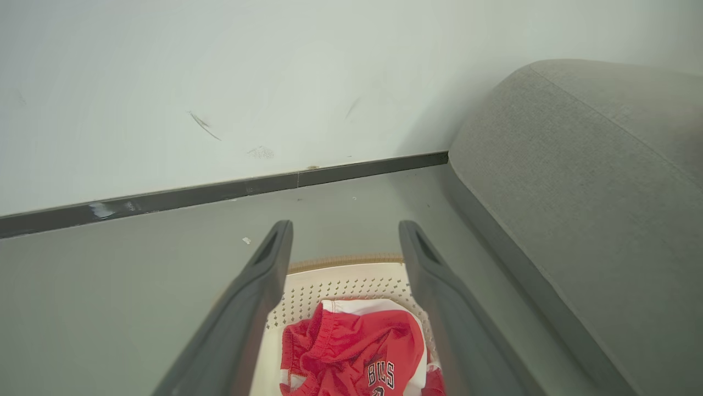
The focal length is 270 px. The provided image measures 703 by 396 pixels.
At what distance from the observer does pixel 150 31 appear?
291mm

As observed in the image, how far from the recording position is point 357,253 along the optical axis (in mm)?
492

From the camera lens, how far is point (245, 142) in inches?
17.88

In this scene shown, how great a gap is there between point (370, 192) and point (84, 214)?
526 mm

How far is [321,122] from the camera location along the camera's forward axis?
48.3 centimetres

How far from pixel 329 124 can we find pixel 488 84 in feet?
1.164

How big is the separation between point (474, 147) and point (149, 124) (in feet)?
1.728

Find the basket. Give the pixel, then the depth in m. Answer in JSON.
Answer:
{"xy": [346, 262], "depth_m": 0.312}

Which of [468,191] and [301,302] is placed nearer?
[301,302]

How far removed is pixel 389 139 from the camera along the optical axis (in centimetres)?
58.8

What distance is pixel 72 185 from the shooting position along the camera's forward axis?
39.0 cm

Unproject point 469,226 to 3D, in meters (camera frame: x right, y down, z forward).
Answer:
(0.254, 0.081, 0.583)

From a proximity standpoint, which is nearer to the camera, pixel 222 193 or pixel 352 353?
pixel 352 353

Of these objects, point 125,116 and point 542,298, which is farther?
point 542,298

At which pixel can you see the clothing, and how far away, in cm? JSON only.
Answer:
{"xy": [351, 352], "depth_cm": 32.4}

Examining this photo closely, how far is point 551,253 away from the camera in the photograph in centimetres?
38.7

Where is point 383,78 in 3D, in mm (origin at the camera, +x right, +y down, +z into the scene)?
(52, -192, 459)

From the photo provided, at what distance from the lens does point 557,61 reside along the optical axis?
0.415m

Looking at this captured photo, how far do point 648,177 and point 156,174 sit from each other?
684 mm
